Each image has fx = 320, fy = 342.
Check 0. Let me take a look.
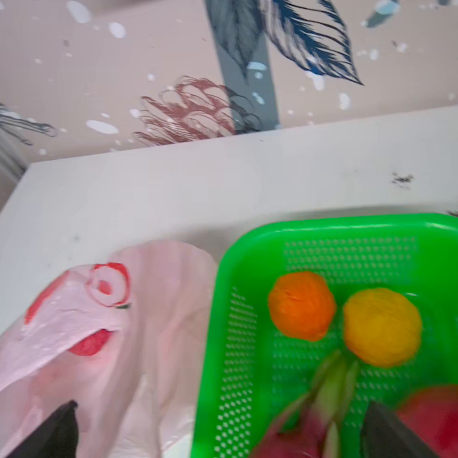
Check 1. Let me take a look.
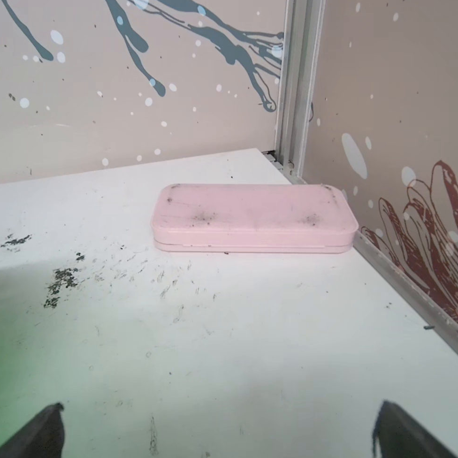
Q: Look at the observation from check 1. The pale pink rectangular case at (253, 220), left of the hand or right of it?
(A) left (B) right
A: B
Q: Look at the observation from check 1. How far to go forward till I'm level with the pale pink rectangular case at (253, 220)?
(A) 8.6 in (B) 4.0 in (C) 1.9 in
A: A
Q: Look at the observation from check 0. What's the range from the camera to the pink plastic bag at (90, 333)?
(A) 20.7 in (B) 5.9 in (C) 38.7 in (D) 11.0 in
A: D
